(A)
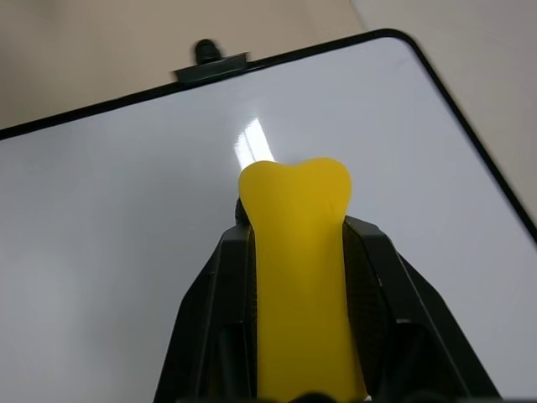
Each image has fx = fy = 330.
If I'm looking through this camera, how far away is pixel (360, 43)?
0.140 m
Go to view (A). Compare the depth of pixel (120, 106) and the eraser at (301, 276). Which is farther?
pixel (120, 106)
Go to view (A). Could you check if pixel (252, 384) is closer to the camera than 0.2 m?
yes
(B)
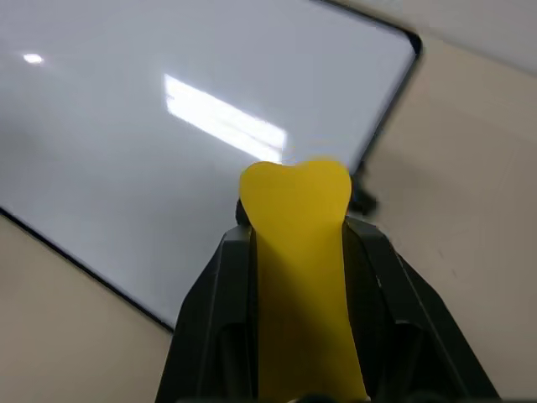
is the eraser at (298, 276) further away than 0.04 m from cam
yes
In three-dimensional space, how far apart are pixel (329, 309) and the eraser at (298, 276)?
0.012 m
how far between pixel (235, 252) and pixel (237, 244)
0.003 m
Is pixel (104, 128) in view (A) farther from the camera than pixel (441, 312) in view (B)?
yes
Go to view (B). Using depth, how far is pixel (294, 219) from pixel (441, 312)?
0.043 m
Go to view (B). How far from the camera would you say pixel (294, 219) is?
0.093 m
